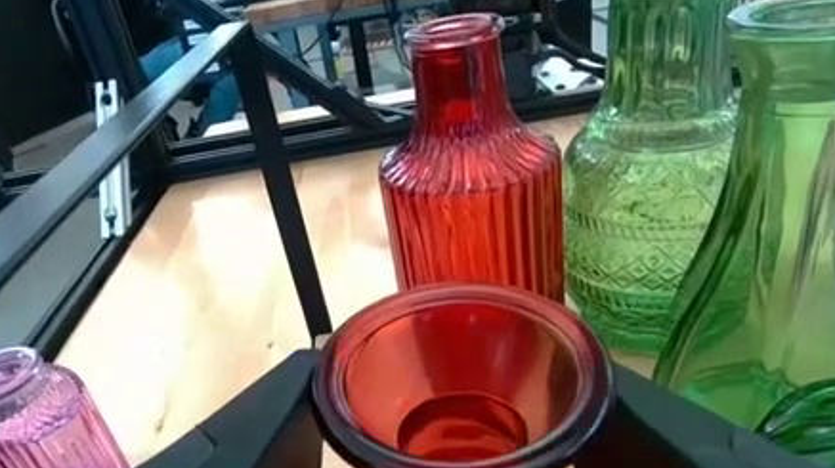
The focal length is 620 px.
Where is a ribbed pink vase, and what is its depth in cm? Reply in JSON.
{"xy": [23, 425], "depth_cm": 22.4}
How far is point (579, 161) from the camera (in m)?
0.22
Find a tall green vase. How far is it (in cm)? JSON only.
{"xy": [770, 333], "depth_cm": 15.8}
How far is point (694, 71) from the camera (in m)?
0.19
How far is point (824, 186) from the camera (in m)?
0.14
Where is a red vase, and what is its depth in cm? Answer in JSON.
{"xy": [469, 178], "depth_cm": 19.3}
